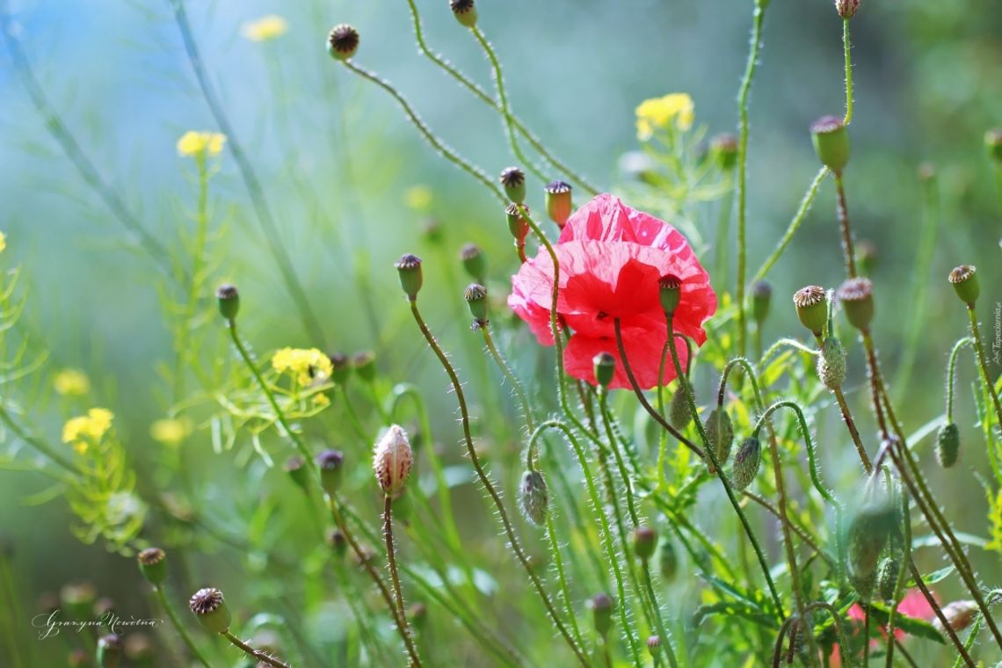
> Depth of the spot at pixel (693, 288) from the viewer (centimetres)? Reply in plain English.
I'd estimate 51.0 cm.
> I'd like the distance from the camera to the red poppy flower at (614, 291). In centimetres, please. Reply in plain English.
50.9 cm or so.
> Quick one: depth of the yellow flower cluster at (302, 364) (centimetres)? Reply in plain English.
57.8 cm.
